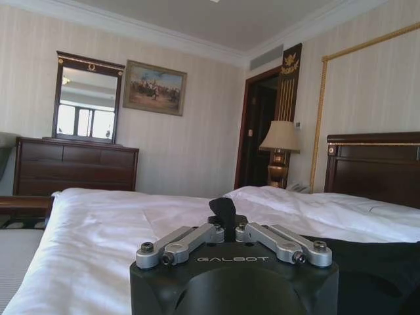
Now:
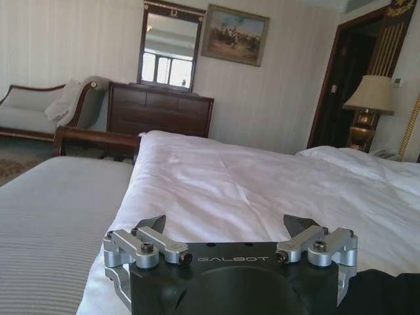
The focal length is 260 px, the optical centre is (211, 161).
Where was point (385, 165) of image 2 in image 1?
[299, 199]
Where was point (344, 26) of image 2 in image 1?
[251, 81]
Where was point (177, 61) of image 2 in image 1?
[100, 112]
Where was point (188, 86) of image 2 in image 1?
[111, 137]
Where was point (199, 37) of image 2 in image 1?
[119, 89]
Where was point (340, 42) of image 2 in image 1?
[249, 93]
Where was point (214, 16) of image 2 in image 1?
[134, 71]
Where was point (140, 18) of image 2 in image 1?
[54, 71]
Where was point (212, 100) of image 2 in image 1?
[137, 150]
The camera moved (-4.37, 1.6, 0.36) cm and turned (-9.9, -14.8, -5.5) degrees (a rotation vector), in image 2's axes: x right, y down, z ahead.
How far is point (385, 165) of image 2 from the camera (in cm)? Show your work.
In image 1: (299, 199)
Lens distortion: small
Corrected for the turn = (299, 199) rotated by (9.9, 14.8, 5.5) degrees = (379, 168)
Disparity in x = 379 - 385 = -6 px, too small to triangulate
Estimated depth ~ 145.8 cm
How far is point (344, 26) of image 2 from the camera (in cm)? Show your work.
In image 1: (251, 81)
Lens distortion: small
Corrected for the turn = (251, 81) rotated by (9.9, 14.8, 5.5) degrees = (342, 27)
Disparity in x = 342 - 344 = -2 px, too small to triangulate
Estimated depth ~ 326.6 cm
